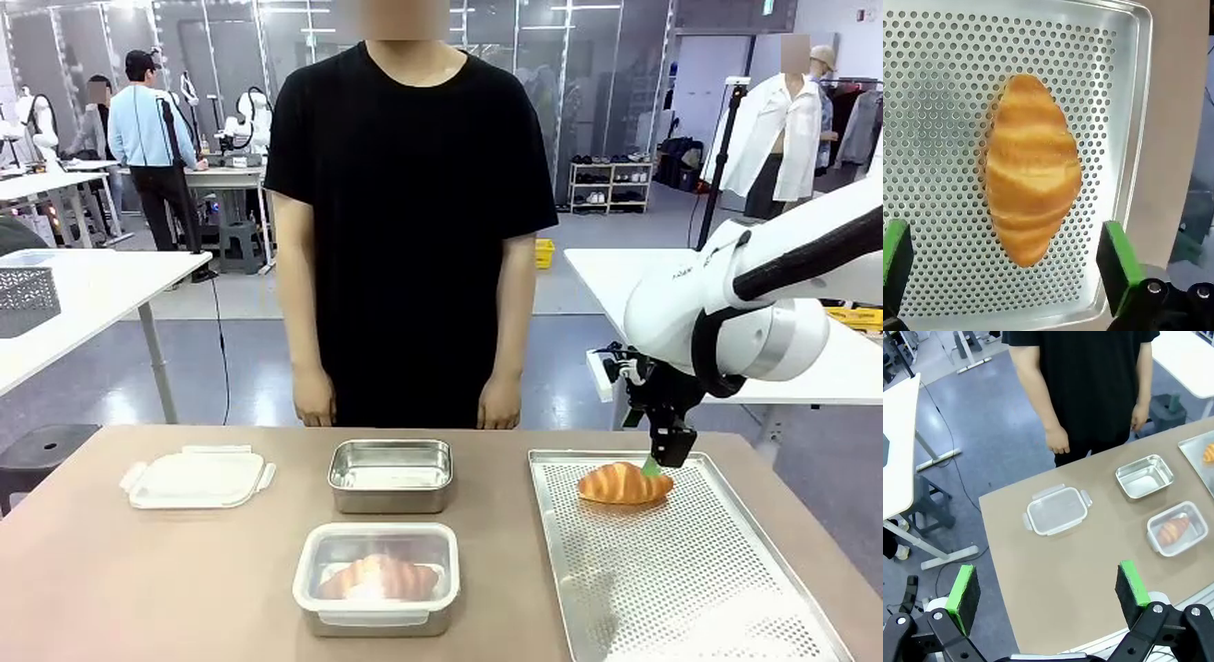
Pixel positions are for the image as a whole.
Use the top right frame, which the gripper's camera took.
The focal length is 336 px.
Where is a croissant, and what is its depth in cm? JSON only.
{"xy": [1031, 169], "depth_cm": 20.9}
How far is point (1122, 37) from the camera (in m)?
0.254
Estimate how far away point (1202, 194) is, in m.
0.922
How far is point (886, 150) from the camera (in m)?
0.233
